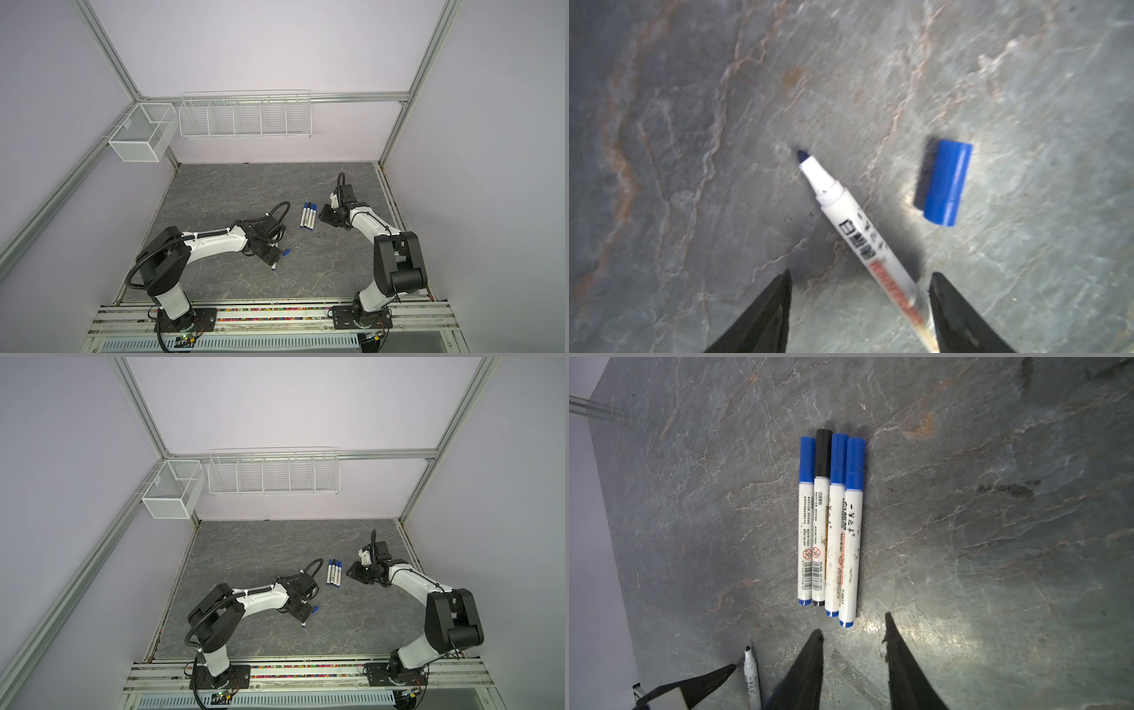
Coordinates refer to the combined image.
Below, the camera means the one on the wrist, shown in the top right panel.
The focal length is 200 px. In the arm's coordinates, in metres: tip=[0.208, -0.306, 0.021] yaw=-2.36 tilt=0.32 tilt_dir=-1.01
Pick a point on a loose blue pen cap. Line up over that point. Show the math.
Loose blue pen cap: pixel (943, 182)
Spot straight below the gripper: (852, 277)
Offset right in the image ≈ 0.038 m
Offset up in the image ≈ 0.048 m
Image right, in the arm's axes = (cos(yaw), sin(yaw)) = (cos(-2.36), sin(-2.36)) = (-0.710, -0.704)
Image up, in the arm's axes = (-sin(yaw), cos(yaw)) = (0.704, -0.710)
Move = offset right × image right + offset up × image up = 0.038 × (-0.710, -0.704) + 0.048 × (0.704, -0.710) = (0.007, -0.061) m
New position = tip + move = (0.208, -0.306) + (0.007, -0.061) = (0.215, -0.367) m
Length of the move = √(0.007² + (-0.061)²) = 0.061 m
Lined up before the move (within 0.02 m)? 0.061 ≥ 0.02, so no
